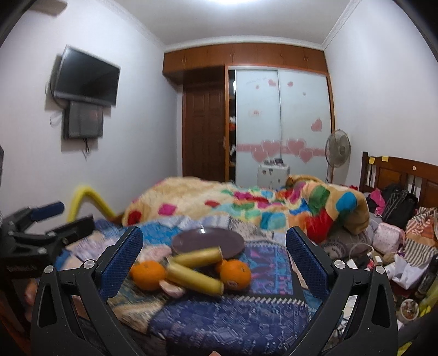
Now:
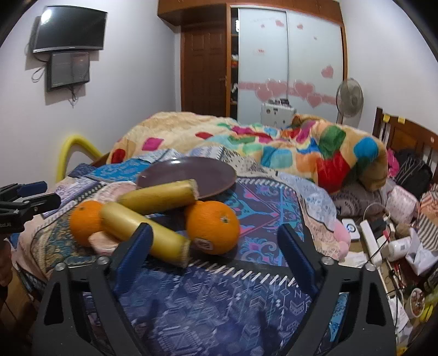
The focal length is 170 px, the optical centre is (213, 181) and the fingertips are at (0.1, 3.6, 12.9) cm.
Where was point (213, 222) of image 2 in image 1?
[237, 271]
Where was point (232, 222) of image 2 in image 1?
[247, 271]
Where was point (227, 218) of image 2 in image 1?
[244, 269]
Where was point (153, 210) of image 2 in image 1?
[196, 266]
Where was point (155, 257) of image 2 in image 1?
[204, 293]
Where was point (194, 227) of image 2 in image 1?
[226, 275]
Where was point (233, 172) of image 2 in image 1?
[242, 238]
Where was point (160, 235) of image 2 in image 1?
[206, 280]
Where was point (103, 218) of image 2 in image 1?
[170, 272]
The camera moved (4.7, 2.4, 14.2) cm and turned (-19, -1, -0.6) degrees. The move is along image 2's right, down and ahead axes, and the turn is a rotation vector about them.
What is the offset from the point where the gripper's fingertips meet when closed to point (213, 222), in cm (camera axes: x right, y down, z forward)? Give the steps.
In image 1: (237, 271)
Lens distortion: too large to triangulate
Depth: about 17.1 cm
Right of the camera = (x - centre x) * depth / focal length = (213 - 213) * 17.1 / 170 = 0.0 cm
Down from the camera = (y - centre y) * depth / focal length = (222 - 181) * 17.1 / 170 = 4.1 cm
From the fingertips = (right, down, depth) - fingertips = (0.0, 4.1, 17.1) - (0.1, 3.6, 12.9) = (-0.1, 0.5, 4.2) cm
Would the fingertips close on that exact spot? no
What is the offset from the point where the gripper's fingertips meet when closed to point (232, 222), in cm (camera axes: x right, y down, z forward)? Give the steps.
In image 1: (247, 271)
Lens distortion: too large to triangulate
Depth: about 18.0 cm
Right of the camera = (x - centre x) * depth / focal length = (232 - 213) * 18.0 / 170 = 2.0 cm
Down from the camera = (y - centre y) * depth / focal length = (222 - 181) * 18.0 / 170 = 4.3 cm
From the fingertips = (right, down, depth) - fingertips = (2.0, 4.3, 18.0) - (0.1, 3.6, 12.9) = (1.9, 0.7, 5.1) cm
Would the fingertips close on that exact spot? no
